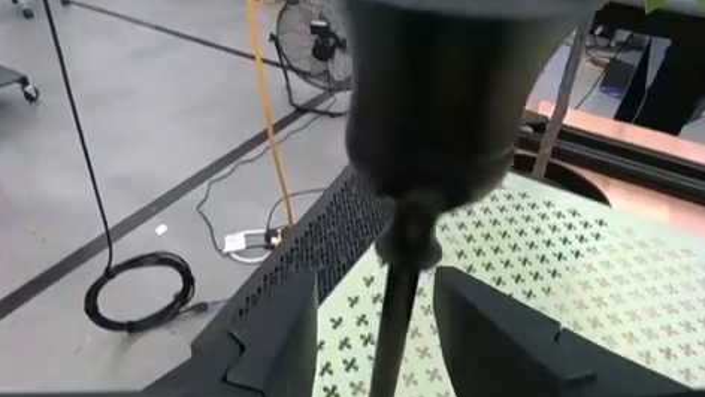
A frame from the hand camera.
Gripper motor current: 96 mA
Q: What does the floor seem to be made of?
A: Smooth grey concrete
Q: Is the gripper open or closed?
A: The gripper is open, with a gap between its fingers.
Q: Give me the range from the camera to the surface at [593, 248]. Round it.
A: About 0.3 m.
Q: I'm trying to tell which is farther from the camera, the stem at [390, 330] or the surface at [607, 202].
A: That's the surface at [607, 202].
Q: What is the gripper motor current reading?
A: The gripper motor current is 96 mA.
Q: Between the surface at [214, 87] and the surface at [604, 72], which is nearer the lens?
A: The surface at [214, 87], by the look of it.
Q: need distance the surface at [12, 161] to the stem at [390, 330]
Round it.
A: 2.3 m or so.
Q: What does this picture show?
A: A dark cup-shaped object with a thin stem sits between two black gripper fingers, above a pale green patterned surface, with a grey floor, cables and a fan behind.
